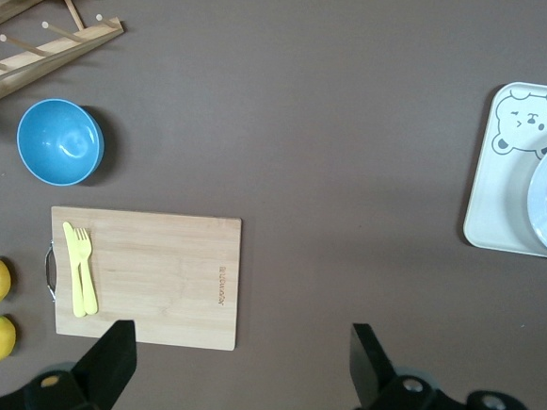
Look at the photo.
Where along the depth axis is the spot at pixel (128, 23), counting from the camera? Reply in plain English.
Around 22.9 inches.
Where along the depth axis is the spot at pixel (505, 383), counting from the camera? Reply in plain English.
Around 25.8 inches.
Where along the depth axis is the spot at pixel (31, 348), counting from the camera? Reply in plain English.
Around 26.4 inches.
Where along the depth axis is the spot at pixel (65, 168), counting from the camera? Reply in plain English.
Around 23.5 inches.
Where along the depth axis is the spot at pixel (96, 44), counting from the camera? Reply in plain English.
Around 22.7 inches.
